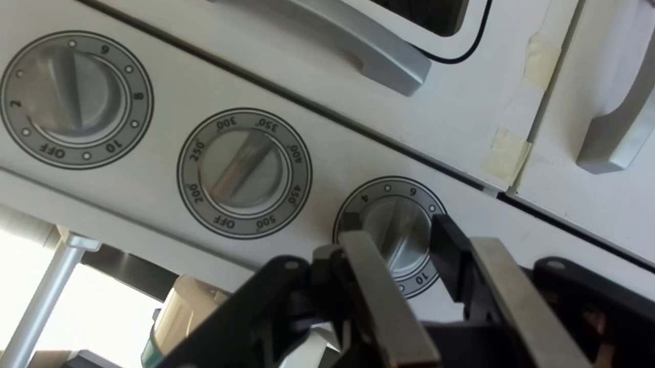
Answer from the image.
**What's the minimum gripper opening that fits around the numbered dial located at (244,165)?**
~0.056 meters.

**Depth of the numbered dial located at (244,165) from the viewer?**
~0.150 meters.

